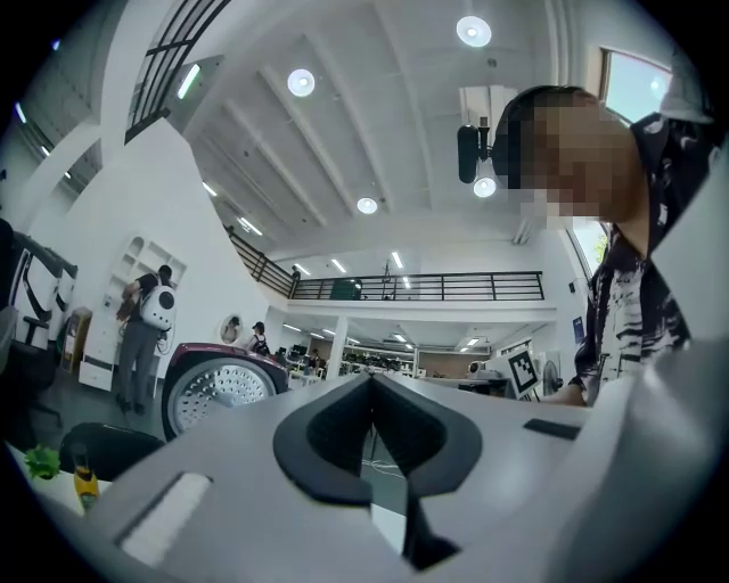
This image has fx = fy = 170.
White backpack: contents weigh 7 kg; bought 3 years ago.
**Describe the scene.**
This is a large, high-ceilinged indoor workspace with white walls and an upper level behind a railing. A person in a dark patterned shirt is close by on the right, their face pixelated, and someone with a white backpack stands by shelves on the left. Grey surfaces fill the foreground, with more desks and people further back.

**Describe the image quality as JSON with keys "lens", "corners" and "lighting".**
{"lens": "fisheye", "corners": "dark", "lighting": "bright"}

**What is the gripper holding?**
The gripper isn't holding anything.

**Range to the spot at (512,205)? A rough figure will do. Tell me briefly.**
It's about 14 feet away.

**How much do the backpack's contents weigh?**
The backpack's contents weigh 7 kg.

